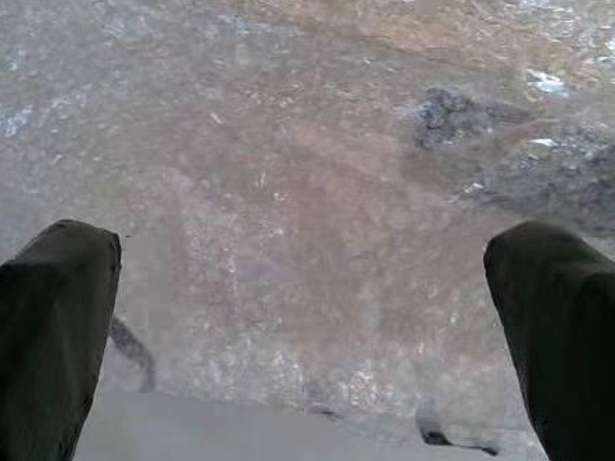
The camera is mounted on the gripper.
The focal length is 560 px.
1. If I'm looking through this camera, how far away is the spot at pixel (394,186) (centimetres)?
27.2cm
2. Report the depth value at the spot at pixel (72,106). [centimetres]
30.9cm
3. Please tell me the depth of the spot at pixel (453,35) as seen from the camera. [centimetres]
23.6cm
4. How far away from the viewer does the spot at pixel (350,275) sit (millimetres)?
298mm
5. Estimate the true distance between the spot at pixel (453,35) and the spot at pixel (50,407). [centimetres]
21.7cm
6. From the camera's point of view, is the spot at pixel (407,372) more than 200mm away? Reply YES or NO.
YES
